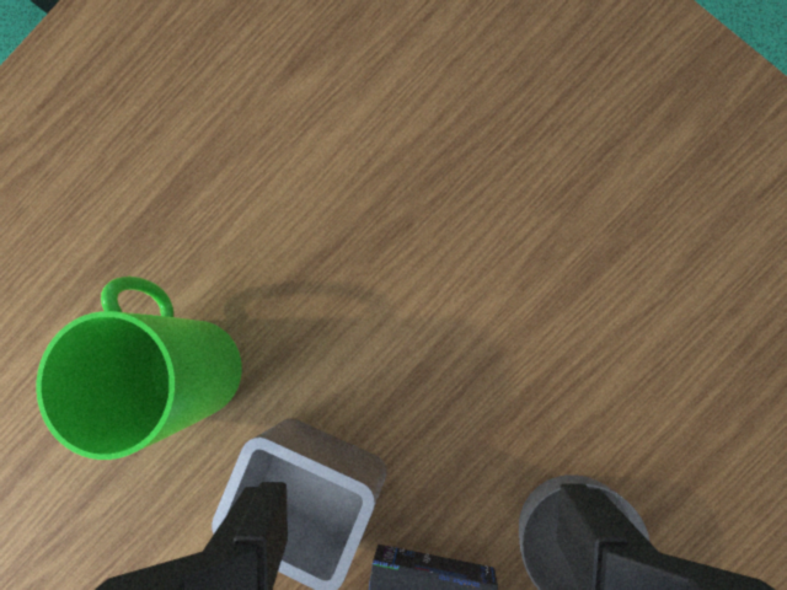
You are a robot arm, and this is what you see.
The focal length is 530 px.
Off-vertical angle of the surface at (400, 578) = 90 degrees
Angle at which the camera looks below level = 83 degrees
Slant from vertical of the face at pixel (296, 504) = 90 degrees
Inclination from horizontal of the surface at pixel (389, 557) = 89 degrees
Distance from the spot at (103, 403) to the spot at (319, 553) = 0.192m
